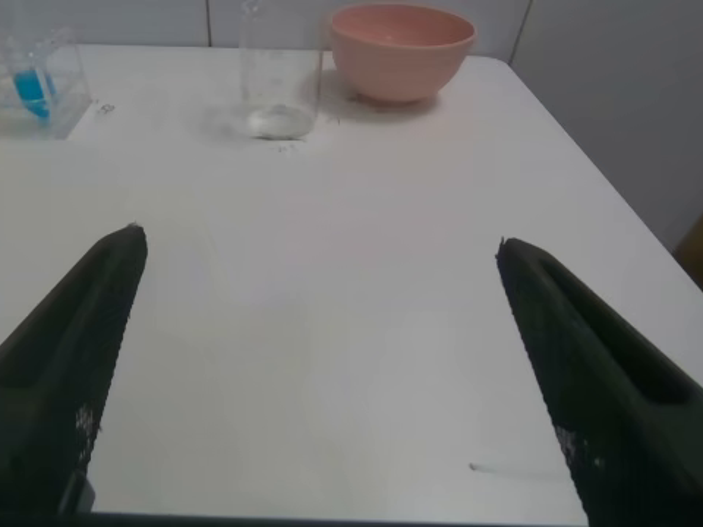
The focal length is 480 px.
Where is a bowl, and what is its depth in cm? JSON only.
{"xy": [381, 68], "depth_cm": 44.8}
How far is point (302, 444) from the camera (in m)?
0.231
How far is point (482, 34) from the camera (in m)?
0.610
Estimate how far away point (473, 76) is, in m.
0.576
